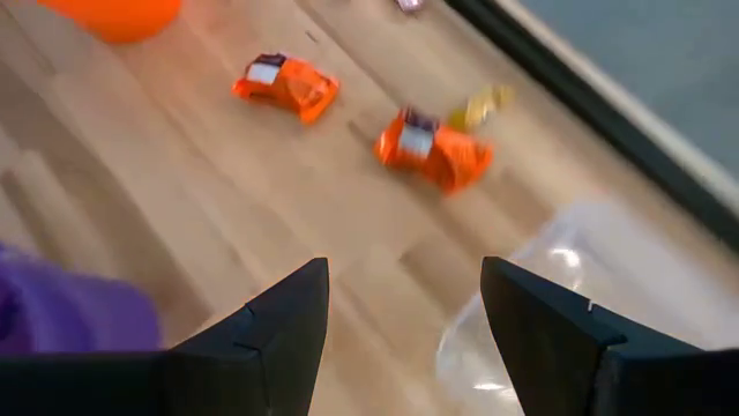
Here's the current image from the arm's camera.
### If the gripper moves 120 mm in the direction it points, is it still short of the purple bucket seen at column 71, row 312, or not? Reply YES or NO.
NO.

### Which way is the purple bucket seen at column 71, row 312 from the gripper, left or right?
Hmm, left.

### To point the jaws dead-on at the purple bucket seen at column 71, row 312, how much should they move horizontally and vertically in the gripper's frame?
You'd move 182 mm left and 71 mm down.

